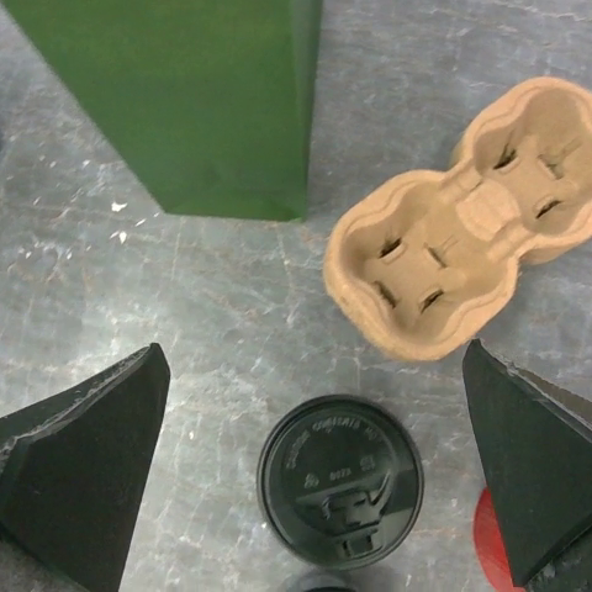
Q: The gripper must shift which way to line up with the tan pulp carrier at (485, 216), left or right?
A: right
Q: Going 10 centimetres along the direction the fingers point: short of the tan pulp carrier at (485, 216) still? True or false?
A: true
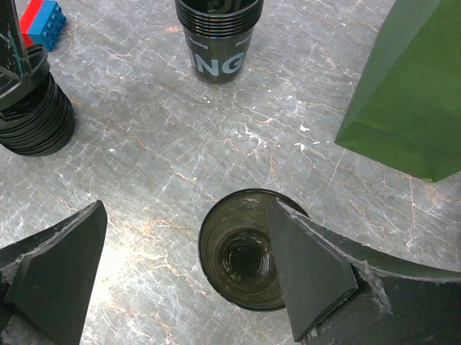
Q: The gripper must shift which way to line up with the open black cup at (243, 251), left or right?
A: right
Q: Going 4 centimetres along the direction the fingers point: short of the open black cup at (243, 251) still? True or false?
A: true
